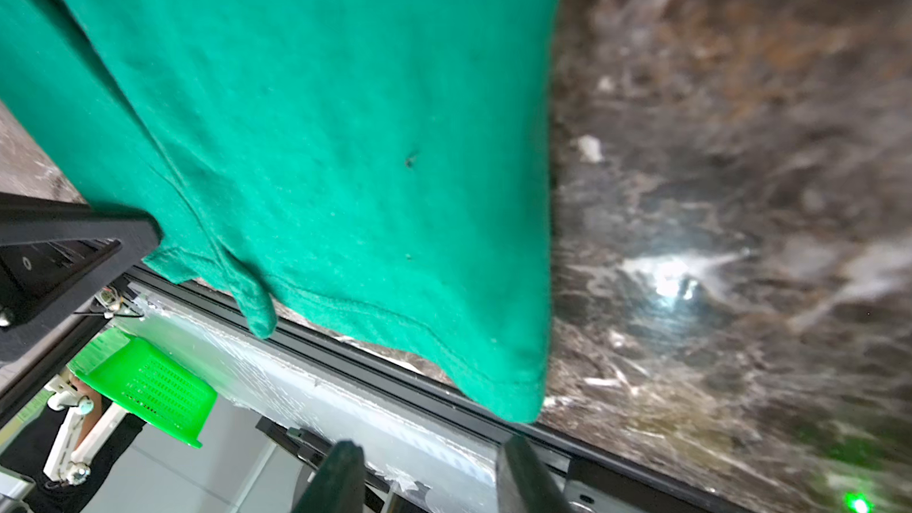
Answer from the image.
**Question:** Determine the lateral and vertical displacement of the end effector required to align it with the green cloth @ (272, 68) in the gripper's frame.
**Answer:** 3.1 cm left / 8.2 cm up.

